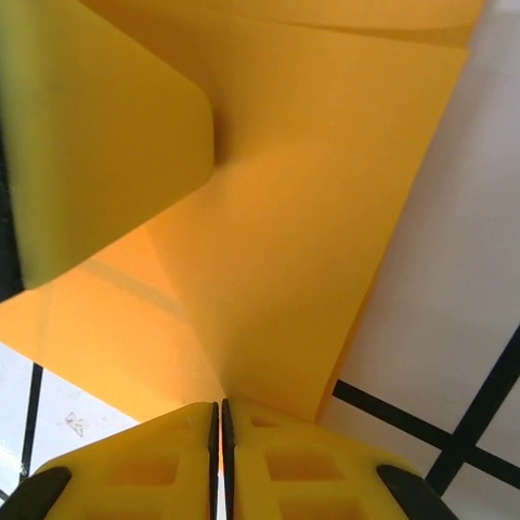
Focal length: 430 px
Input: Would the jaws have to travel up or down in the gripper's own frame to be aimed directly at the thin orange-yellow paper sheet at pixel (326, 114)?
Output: Up
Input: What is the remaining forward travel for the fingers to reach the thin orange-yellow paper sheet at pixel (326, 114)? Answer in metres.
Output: Approximately 0.008 metres
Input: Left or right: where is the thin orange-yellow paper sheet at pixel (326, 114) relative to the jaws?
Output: Right
